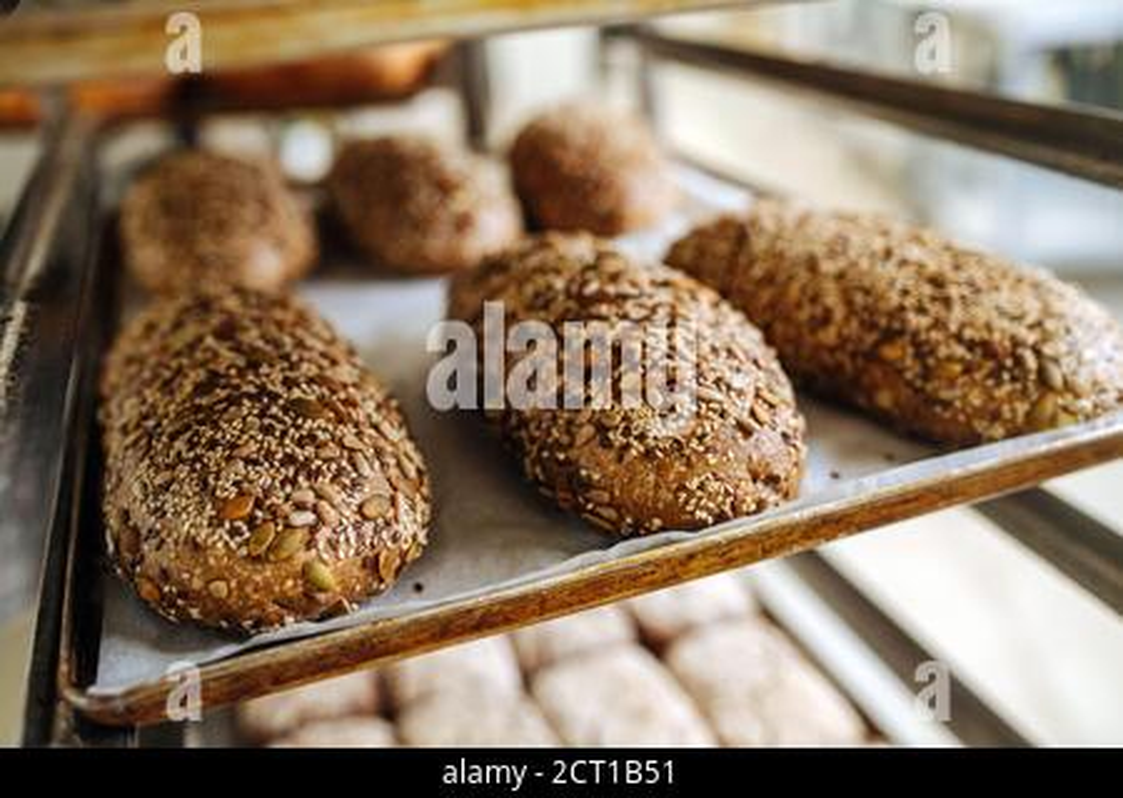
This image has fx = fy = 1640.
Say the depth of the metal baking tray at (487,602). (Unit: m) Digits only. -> 0.581
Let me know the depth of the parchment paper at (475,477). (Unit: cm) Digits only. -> 70.2
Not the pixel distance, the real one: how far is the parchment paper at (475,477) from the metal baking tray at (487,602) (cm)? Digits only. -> 12.8
